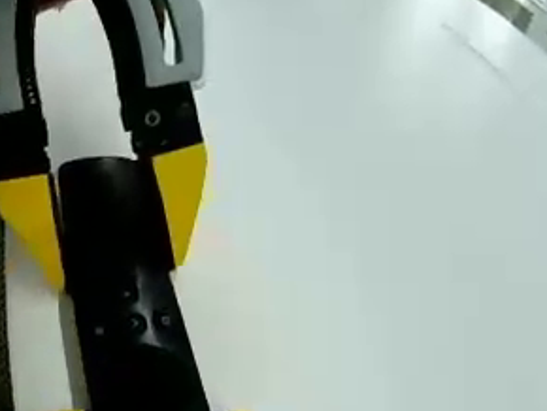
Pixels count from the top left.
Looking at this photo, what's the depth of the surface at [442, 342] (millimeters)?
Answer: 167 millimeters
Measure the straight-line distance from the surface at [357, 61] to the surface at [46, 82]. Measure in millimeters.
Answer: 255 millimeters
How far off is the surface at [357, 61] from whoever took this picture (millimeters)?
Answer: 334 millimeters
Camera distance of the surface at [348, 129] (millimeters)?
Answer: 253 millimeters
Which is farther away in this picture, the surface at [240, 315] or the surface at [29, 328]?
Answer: the surface at [240, 315]
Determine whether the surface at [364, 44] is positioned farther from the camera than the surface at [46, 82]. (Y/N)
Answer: Y
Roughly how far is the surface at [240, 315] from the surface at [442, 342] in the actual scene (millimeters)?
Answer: 98 millimeters
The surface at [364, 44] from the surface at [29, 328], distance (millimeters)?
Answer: 373 millimeters
